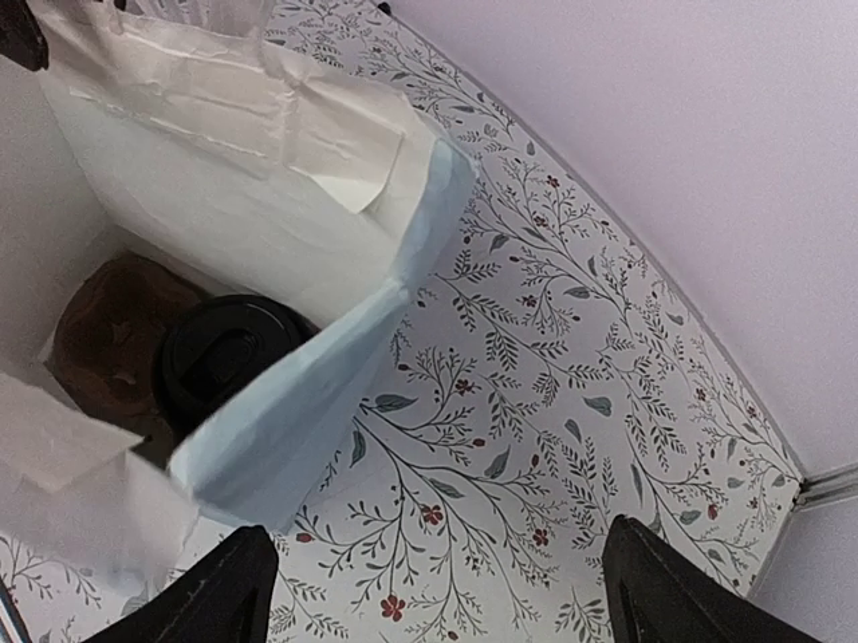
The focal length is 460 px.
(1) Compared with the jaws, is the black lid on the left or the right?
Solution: left
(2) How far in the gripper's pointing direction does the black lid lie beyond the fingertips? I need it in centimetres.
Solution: 12.7
